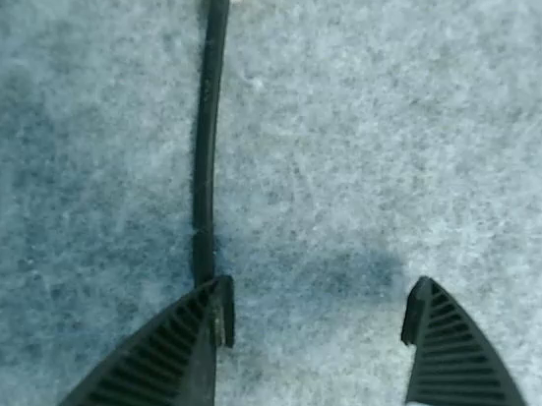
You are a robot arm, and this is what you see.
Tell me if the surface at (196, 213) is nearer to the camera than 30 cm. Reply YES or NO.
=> YES
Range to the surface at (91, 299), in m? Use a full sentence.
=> The estimated depth of the surface at (91, 299) from the camera is 0.118 m.
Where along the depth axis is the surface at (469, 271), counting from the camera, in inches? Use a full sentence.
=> Seen from the camera, the surface at (469, 271) lies at a depth of 5.1 in.
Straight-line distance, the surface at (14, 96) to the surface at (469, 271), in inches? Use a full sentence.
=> As the crow flies, the surface at (14, 96) to the surface at (469, 271) is 5.3 in.
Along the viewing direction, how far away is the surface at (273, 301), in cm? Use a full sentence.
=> The surface at (273, 301) lies at roughly 12.3 cm from the camera.
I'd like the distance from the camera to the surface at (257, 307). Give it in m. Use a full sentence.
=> The depth of the surface at (257, 307) is 0.123 m.
